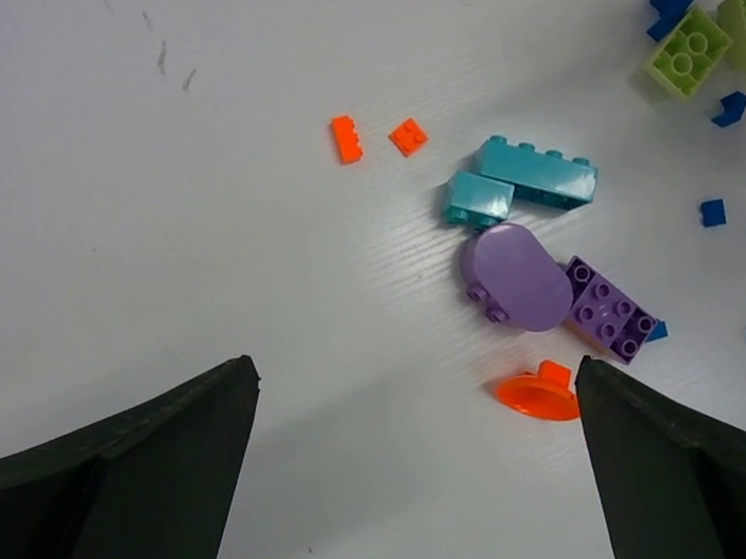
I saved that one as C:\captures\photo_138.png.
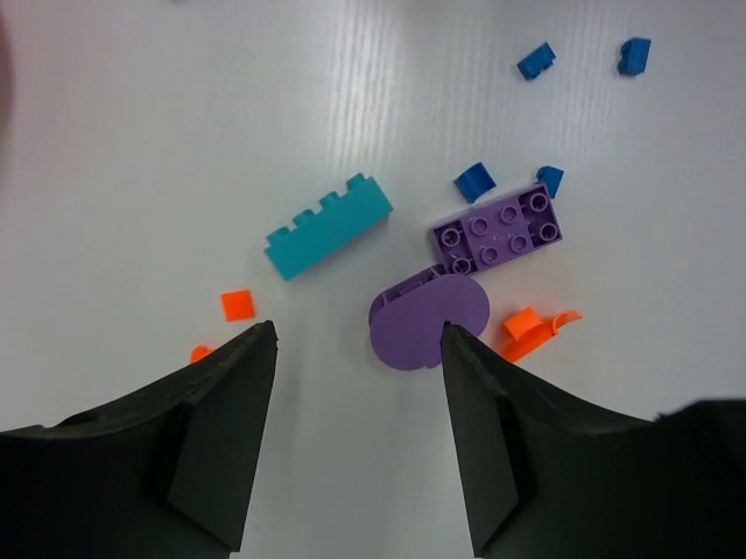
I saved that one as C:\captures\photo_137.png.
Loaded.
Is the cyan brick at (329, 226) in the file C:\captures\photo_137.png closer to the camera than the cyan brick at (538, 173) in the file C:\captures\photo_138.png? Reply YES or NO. YES
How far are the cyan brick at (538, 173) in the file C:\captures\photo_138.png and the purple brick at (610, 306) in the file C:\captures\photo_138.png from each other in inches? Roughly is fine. around 3in
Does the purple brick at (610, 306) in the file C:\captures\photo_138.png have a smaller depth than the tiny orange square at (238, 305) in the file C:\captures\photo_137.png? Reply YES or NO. NO
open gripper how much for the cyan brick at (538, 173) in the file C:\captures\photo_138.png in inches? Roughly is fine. around 1in
